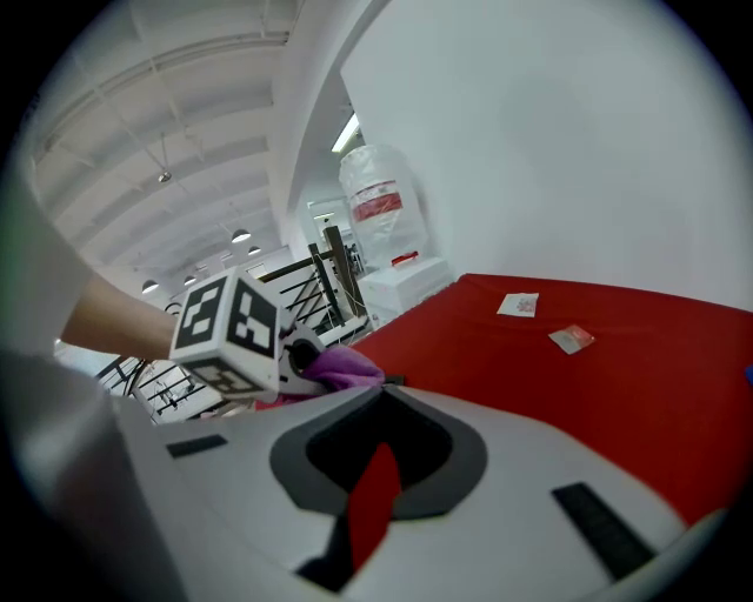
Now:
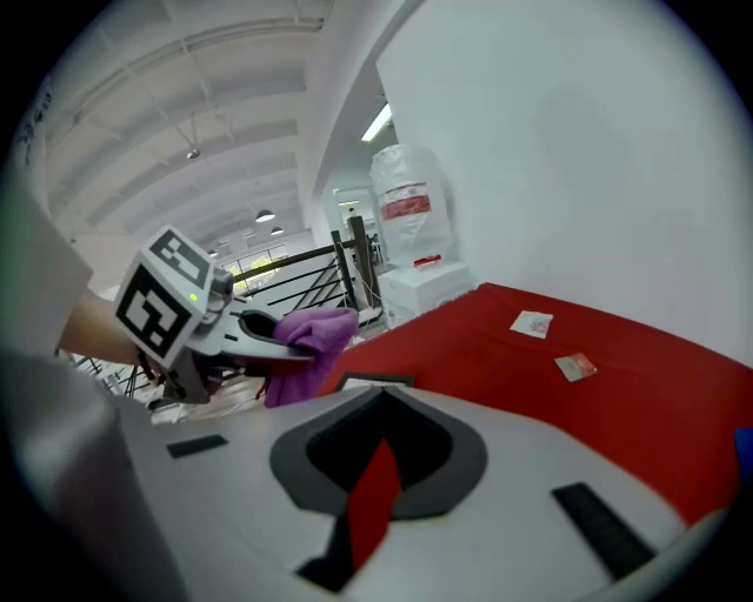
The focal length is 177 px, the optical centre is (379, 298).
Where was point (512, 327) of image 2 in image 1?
[499, 311]
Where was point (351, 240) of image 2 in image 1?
[329, 251]
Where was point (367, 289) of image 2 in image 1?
[350, 299]
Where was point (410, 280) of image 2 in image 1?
[389, 280]
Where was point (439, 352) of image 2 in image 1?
[427, 346]
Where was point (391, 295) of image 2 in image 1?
[372, 298]
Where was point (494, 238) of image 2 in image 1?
[469, 228]
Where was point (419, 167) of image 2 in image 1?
[387, 166]
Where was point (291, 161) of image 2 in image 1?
[263, 178]
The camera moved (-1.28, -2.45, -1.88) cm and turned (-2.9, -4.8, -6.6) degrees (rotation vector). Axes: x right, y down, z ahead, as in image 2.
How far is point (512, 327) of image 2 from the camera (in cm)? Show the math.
Match in image 1: (499, 311)
Lens distortion: too large to triangulate
Depth ~ 38.1 cm
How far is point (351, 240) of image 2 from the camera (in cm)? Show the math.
Match in image 1: (329, 251)
Lens distortion: small
Corrected for the turn = (329, 251) rotated by (2.9, 4.8, 6.6) degrees = (350, 238)
Parallax in y = 238 - 240 = -2 px, too small to triangulate
Depth ~ 206.1 cm
